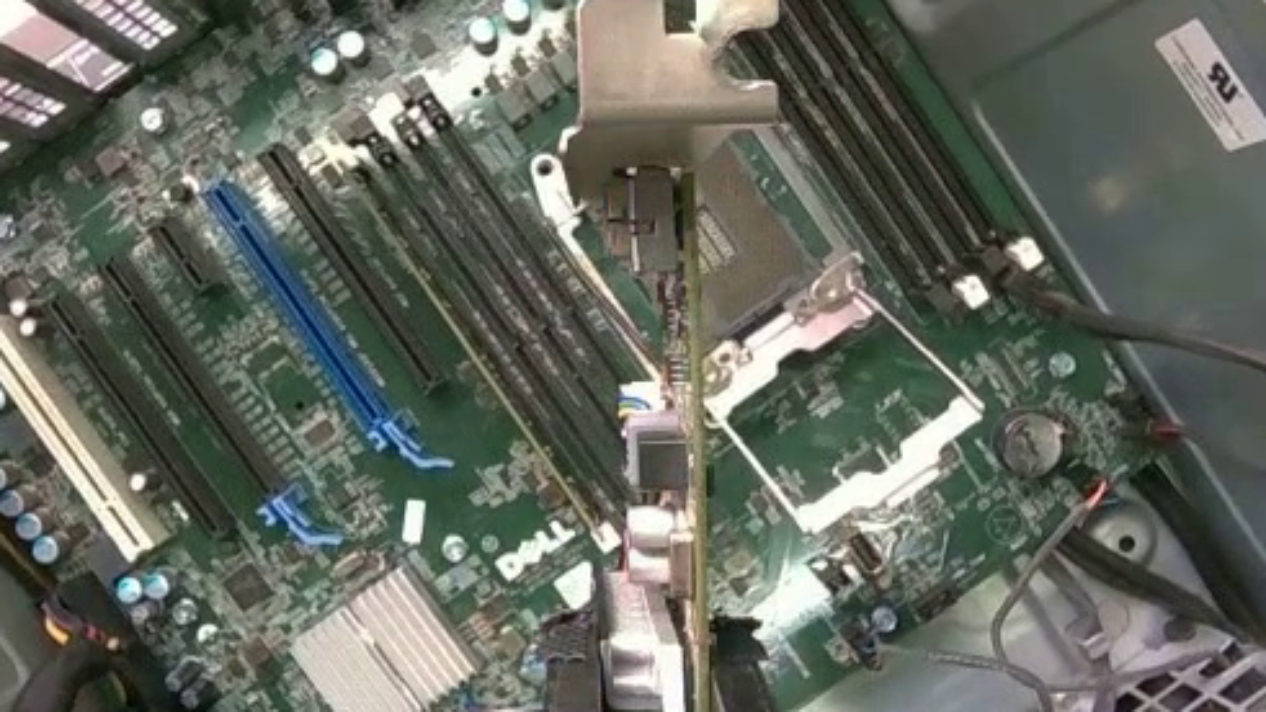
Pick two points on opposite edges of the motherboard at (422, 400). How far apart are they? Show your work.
Real size ≈ 30.4 cm
Edge pixels: (129, 617), (908, 44)
Size in pixels = √((908 − 129)² + (617 − 44)²) = 967 px
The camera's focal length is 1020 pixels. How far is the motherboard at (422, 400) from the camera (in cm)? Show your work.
Depth = focal length × real size ÷ size in pixels = 1020 × 30.4 ÷ 967 = 32.1 cm
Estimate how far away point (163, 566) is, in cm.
32.1
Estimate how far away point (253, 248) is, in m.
0.31
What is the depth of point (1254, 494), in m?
0.31
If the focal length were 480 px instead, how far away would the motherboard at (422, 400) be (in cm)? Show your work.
Depth = focal length × real size ÷ size in pixels = 480 × 30.4 ÷ 967 = 15.1 cm
